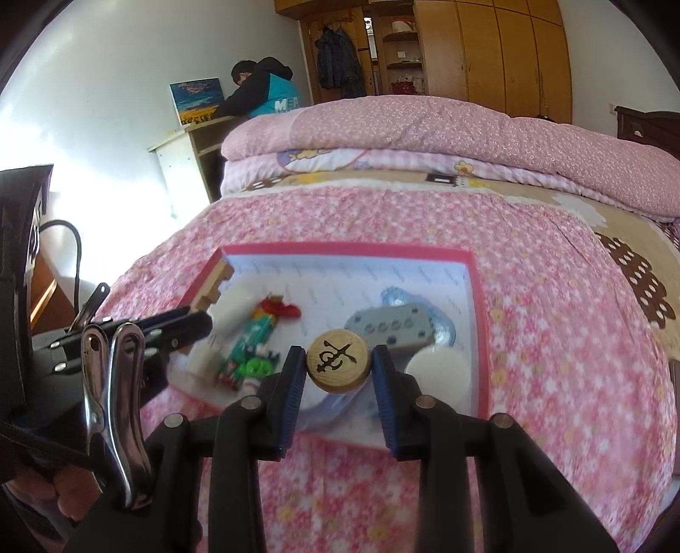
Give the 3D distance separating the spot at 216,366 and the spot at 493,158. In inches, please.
27.4 in

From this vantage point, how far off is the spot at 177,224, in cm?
142.7 cm

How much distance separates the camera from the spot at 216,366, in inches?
7.9 in

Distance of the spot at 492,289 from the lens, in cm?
22.6 cm

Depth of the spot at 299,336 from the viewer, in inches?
8.8 in

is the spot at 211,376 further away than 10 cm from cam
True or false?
true

